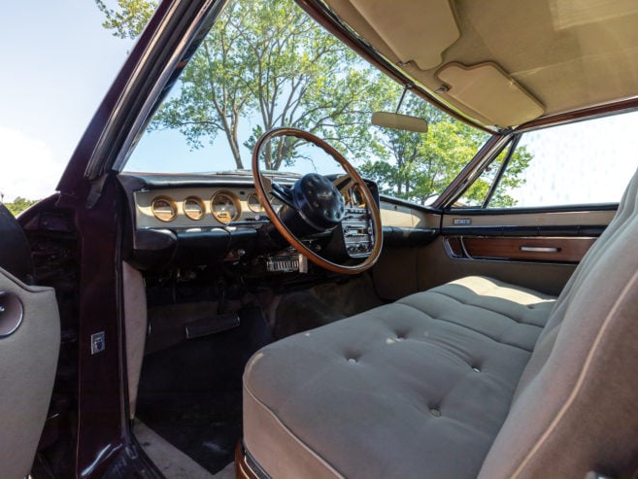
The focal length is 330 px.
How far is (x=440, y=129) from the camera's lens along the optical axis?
2.22m

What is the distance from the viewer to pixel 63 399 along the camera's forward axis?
1.07m

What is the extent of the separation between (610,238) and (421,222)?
1748mm

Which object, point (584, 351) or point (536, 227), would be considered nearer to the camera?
point (584, 351)

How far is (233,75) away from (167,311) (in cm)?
137

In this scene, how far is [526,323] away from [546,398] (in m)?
0.98

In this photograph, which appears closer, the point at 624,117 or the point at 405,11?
the point at 405,11

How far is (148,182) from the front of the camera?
48.8 inches

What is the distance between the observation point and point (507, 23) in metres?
1.27

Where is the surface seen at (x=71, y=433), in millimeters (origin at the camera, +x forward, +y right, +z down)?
(1059, -783, 615)

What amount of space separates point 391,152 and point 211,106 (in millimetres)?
1251

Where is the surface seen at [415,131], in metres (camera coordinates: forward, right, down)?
(2.05, 0.61, -0.68)

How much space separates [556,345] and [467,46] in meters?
1.44

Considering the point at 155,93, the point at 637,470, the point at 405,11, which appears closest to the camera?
the point at 637,470

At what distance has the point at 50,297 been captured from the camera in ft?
2.94

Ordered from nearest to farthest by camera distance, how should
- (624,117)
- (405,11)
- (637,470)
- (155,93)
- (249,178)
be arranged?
1. (637,470)
2. (155,93)
3. (405,11)
4. (249,178)
5. (624,117)

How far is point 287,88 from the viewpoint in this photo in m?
2.13

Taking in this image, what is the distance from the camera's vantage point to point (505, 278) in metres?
2.07

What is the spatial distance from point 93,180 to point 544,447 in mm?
1276

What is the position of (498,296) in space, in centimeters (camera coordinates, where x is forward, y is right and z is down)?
(147, 82, 26)

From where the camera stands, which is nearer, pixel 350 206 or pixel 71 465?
pixel 71 465

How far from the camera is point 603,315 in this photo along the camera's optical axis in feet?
1.07

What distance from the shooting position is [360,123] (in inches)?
85.6
